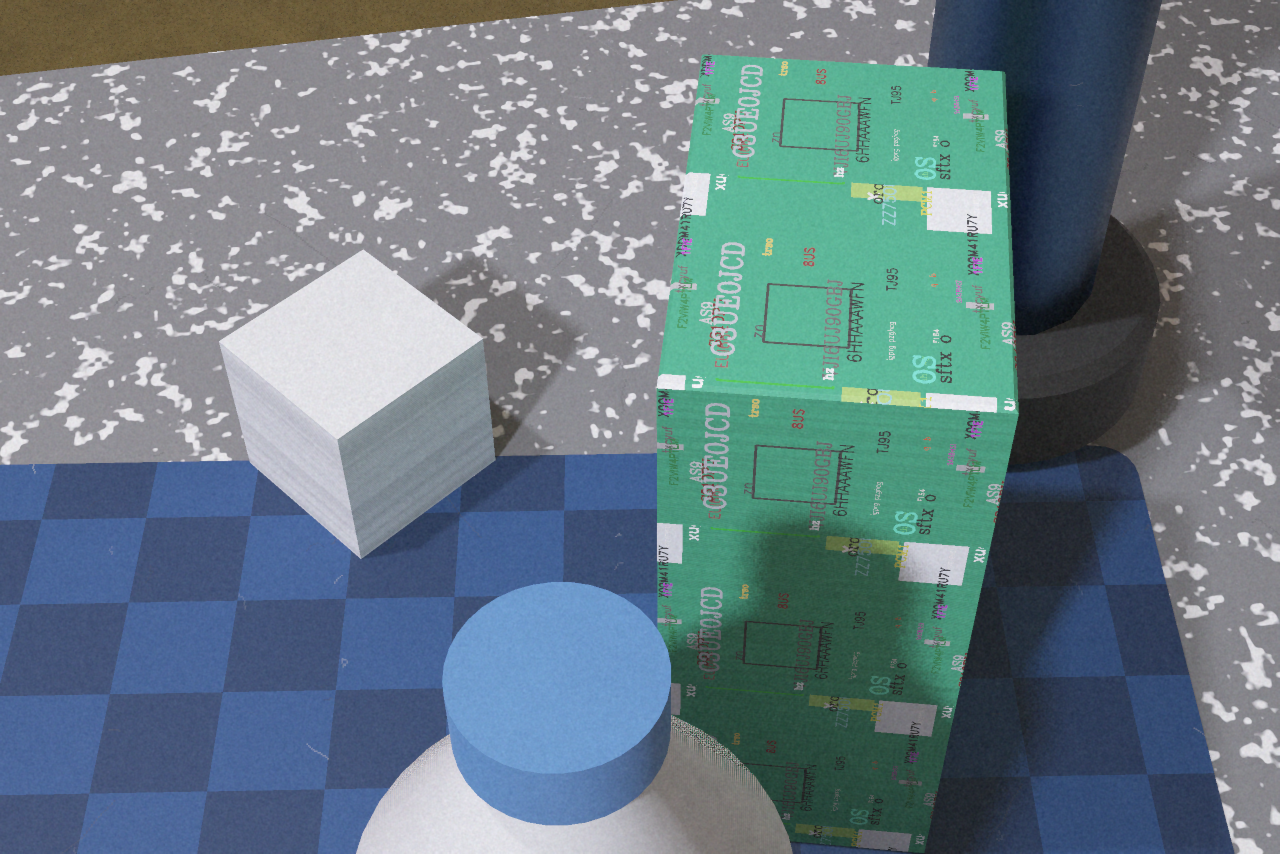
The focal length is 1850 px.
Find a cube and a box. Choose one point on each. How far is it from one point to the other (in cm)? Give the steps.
Cube: at (361, 400), depth: about 47.0 cm
Box: at (835, 427), depth: about 32.9 cm
Offset across the image: about 10.6 cm
Depth offset = 47.0 - 32.9 = 14.1 cm
Total distance = sqrt(offset across the image^2 + depth offset^2) = sqrt(10.6^2 + 14.1^2) = 17.6 cm
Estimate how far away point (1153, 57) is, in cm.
63.9
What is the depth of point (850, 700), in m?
0.392
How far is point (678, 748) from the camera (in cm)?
26.7
